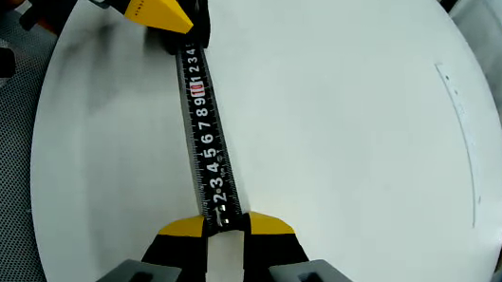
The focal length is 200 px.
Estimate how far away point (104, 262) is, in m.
0.107
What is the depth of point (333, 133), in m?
0.150
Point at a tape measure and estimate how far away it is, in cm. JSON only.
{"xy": [212, 171], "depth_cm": 11.8}
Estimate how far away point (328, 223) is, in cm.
12.3
